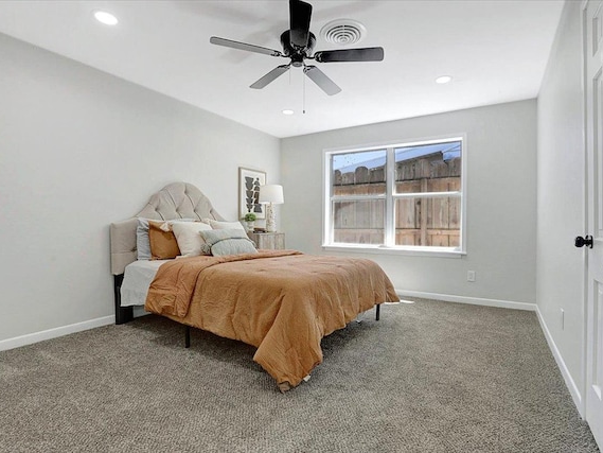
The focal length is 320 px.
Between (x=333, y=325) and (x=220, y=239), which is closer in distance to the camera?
(x=333, y=325)

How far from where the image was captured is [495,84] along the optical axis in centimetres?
330

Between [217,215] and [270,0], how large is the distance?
2.74 meters

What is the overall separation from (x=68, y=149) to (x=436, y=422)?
139 inches

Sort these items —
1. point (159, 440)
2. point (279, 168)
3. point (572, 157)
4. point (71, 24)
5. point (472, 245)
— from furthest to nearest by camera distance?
point (279, 168) → point (472, 245) → point (71, 24) → point (572, 157) → point (159, 440)

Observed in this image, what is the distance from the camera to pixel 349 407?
175cm

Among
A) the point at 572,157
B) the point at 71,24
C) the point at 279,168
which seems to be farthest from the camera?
the point at 279,168

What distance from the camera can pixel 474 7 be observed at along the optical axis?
216 centimetres

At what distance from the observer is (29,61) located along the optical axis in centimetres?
274

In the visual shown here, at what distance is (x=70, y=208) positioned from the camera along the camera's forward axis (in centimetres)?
299

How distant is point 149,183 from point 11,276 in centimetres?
148

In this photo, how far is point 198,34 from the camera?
2.54 metres

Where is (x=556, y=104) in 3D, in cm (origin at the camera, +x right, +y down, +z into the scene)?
(190, -90, 235)

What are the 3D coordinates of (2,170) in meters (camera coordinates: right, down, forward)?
(-2.32, -0.44, 2.59)

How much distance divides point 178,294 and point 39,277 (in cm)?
125

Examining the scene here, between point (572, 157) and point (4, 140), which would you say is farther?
point (4, 140)

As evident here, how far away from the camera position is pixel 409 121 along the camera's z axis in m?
4.44

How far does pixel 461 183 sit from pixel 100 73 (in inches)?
167

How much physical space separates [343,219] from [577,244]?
3.71 m

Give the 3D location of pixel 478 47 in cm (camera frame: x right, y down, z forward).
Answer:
(146, -148, 263)

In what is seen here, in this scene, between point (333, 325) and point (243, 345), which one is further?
point (243, 345)

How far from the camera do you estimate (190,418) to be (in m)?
1.68

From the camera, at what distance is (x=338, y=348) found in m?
2.59
